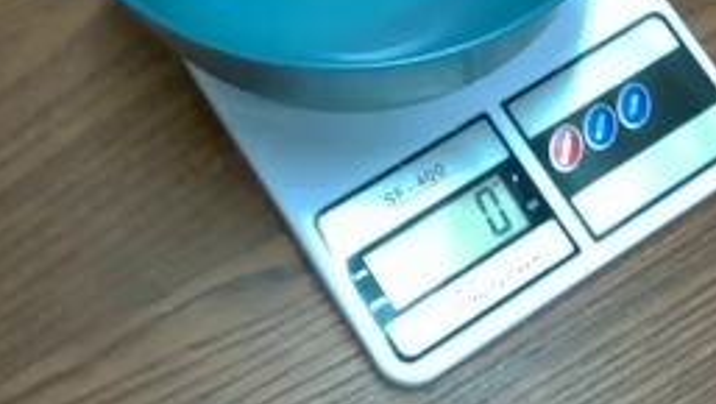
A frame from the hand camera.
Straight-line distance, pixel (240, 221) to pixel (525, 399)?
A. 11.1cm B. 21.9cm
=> A.
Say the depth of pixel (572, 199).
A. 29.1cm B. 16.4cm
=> A.
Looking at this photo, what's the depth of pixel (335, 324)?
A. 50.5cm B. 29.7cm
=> B.
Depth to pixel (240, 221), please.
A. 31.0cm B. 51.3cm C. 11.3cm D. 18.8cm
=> A.
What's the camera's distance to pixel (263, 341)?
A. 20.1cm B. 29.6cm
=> B.
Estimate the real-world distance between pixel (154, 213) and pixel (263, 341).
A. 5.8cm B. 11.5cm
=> A.
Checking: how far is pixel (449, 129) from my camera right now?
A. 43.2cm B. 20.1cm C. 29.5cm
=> C.
